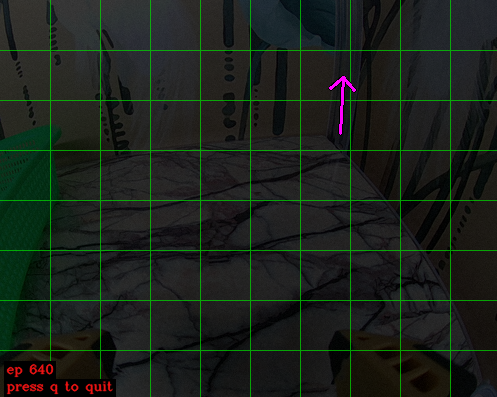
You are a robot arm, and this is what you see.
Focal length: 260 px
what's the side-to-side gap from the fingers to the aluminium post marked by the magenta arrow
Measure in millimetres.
209 right
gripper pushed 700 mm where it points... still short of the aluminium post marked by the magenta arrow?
No
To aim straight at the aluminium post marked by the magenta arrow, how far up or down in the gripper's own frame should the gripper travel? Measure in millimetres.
102 up
